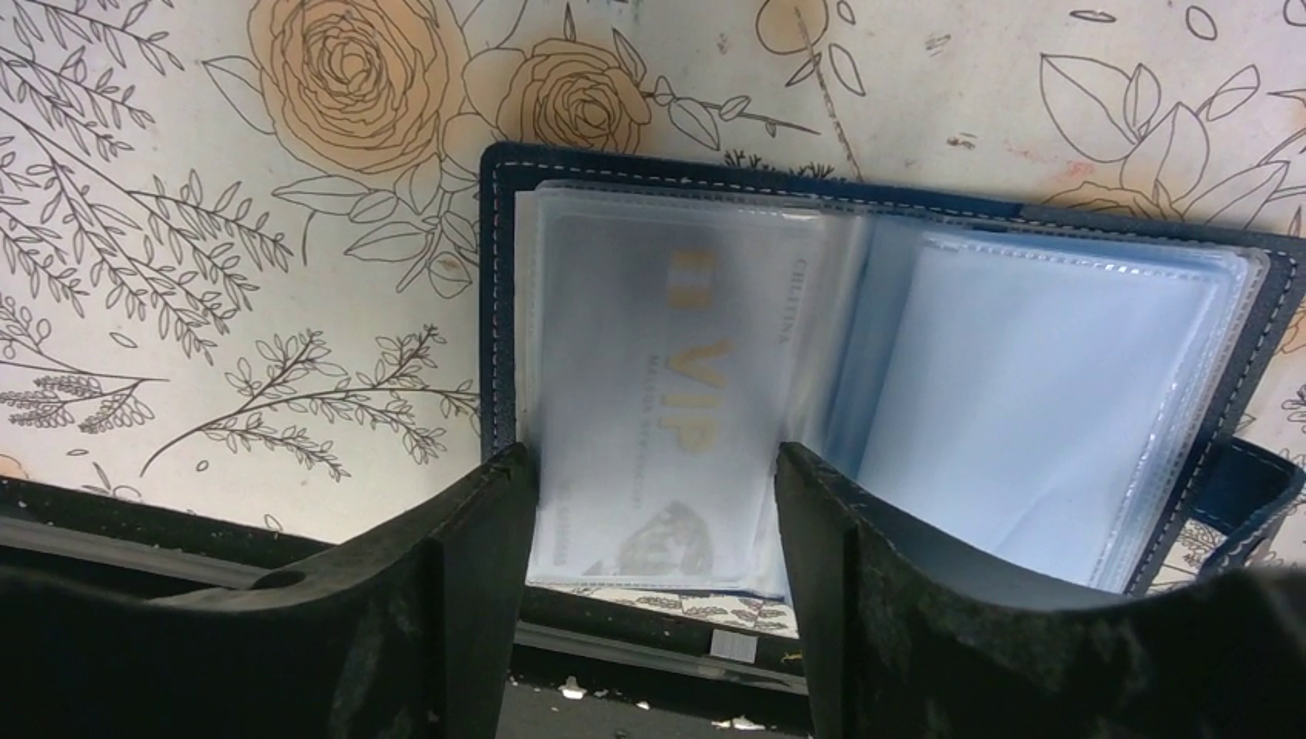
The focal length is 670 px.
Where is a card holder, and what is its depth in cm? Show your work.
Location: (1014, 370)
Edge pixels: (483, 360), (1241, 406)
Apparent span = √((1241 − 483)² + (406 − 360)²) = 759 px
True span ≈ 15.9 cm
Distance = focal length × true span ÷ apparent span = 670 × 15.9 ÷ 759 = 14.0 cm
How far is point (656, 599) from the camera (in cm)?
17.5
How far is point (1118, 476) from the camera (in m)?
0.139
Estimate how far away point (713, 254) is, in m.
0.121
